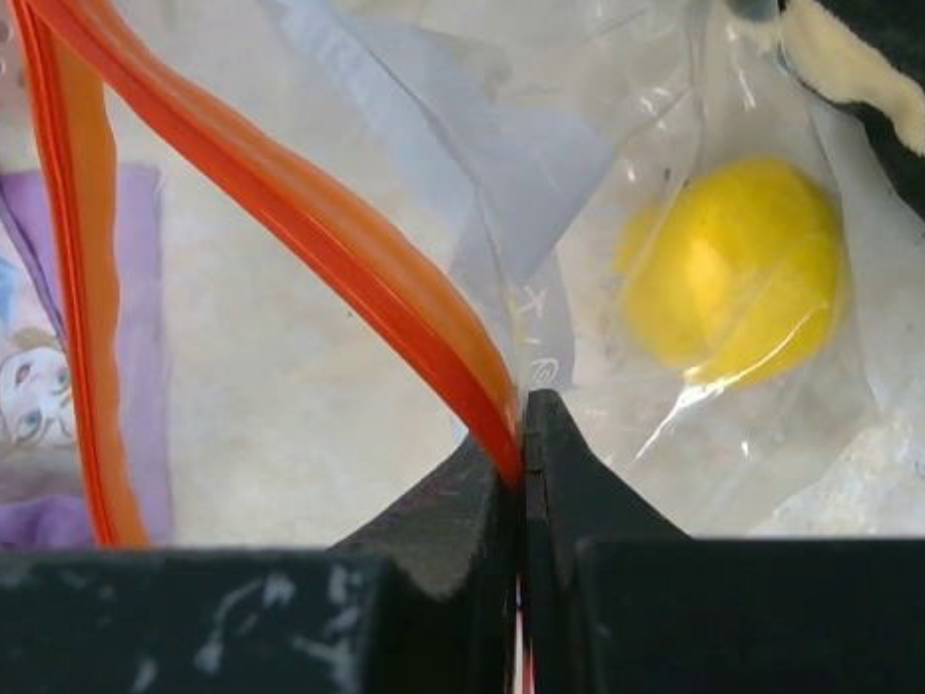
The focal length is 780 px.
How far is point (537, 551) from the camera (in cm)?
7.5
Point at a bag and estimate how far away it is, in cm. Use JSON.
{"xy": [603, 258], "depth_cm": 32.3}
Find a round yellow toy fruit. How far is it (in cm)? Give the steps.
Pixel: (736, 288)
Endpoints: (636, 336), (837, 218)
Apparent size = √((837 − 636)² + (336 − 218)²) = 233 px
Physical size ≈ 9.0 cm
Distance = focal length × physical size ÷ apparent size = 780 × 9.0 ÷ 233 = 30.1 cm
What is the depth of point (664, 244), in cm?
29.9
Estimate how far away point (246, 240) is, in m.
0.355
